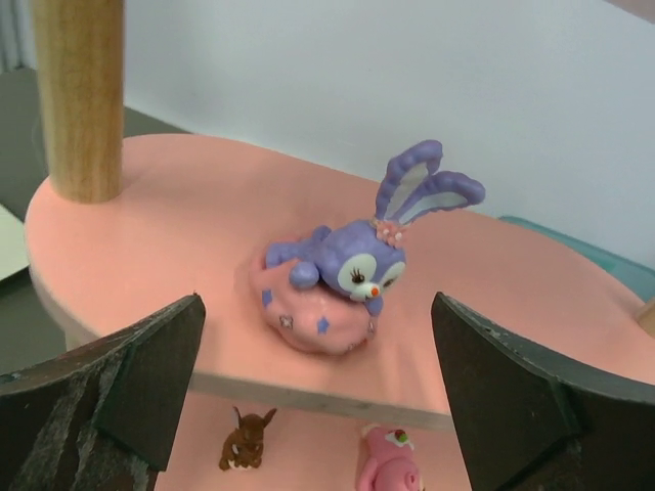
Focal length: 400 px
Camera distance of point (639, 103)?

Approx. 554 mm.

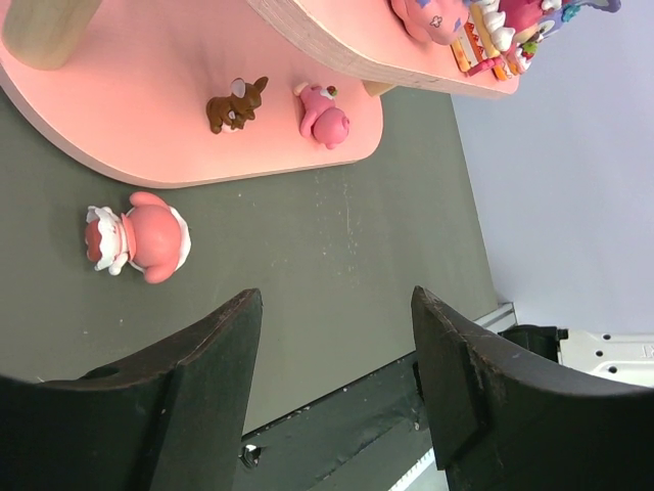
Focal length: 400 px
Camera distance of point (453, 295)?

Approx. 622 mm.

